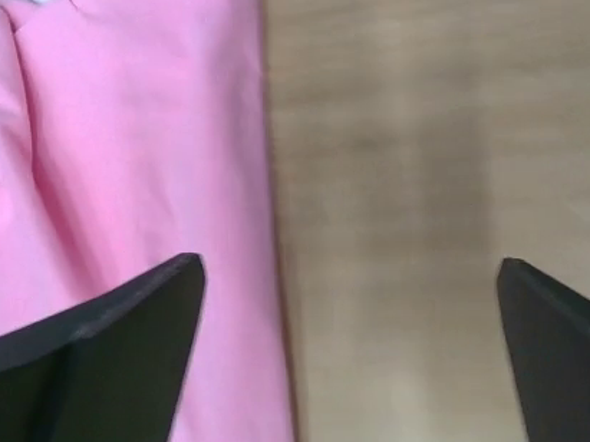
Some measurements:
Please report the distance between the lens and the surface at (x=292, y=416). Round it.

Approximately 24 centimetres.

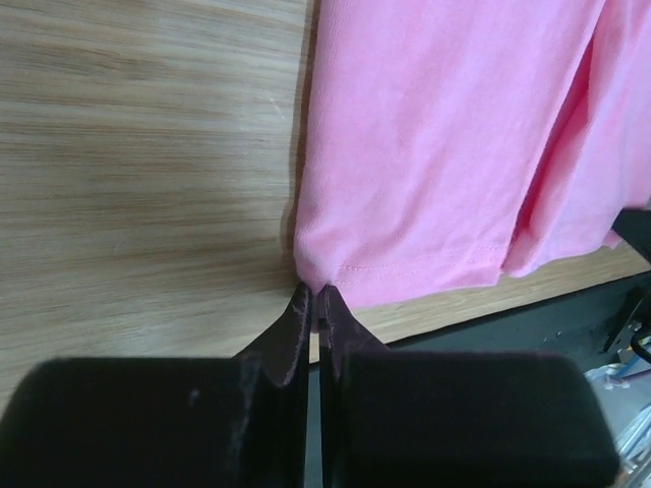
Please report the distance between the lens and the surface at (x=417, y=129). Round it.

Approximately 13 centimetres.

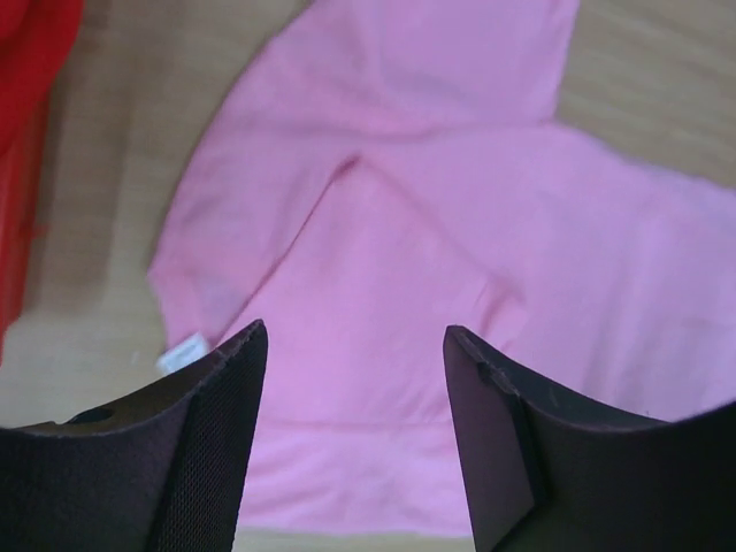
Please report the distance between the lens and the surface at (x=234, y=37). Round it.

Approximately 26 centimetres.

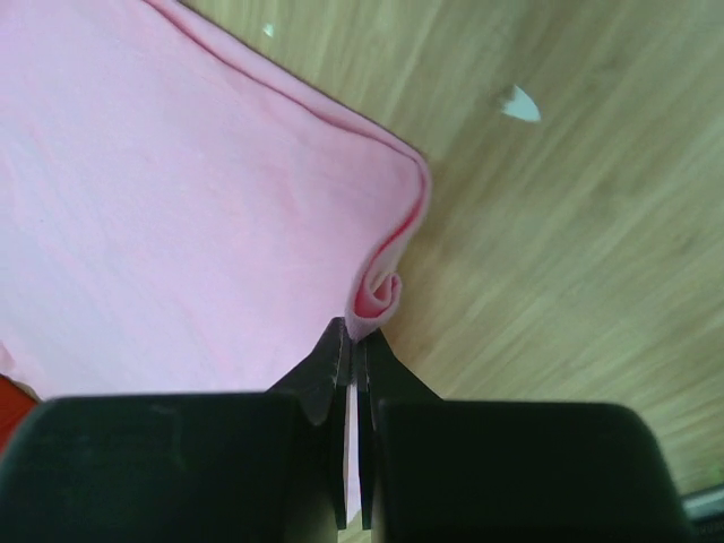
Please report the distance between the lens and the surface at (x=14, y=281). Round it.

Approximately 42 centimetres.

